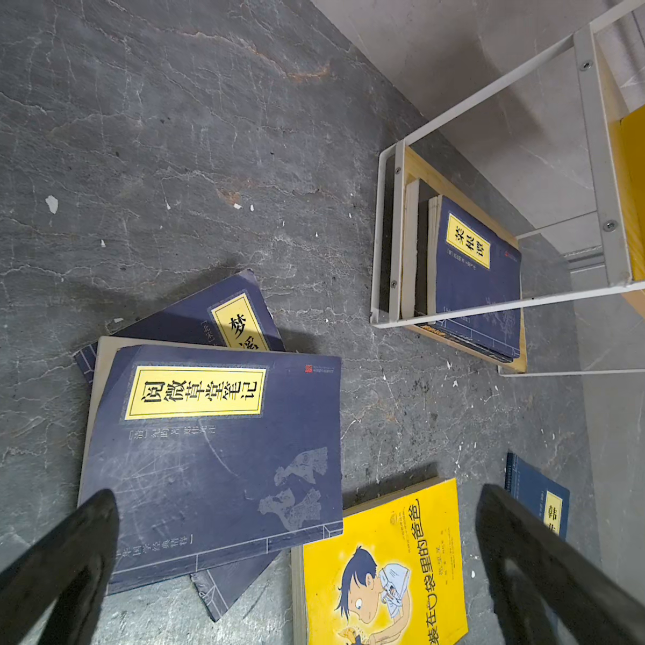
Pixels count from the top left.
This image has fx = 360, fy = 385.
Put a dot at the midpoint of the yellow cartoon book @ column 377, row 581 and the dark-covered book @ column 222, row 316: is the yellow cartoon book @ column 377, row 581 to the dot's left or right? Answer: Right
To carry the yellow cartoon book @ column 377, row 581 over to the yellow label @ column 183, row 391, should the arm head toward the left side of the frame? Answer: Yes
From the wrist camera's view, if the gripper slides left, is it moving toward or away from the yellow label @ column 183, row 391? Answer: Toward
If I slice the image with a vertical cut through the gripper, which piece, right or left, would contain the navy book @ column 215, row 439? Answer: Left
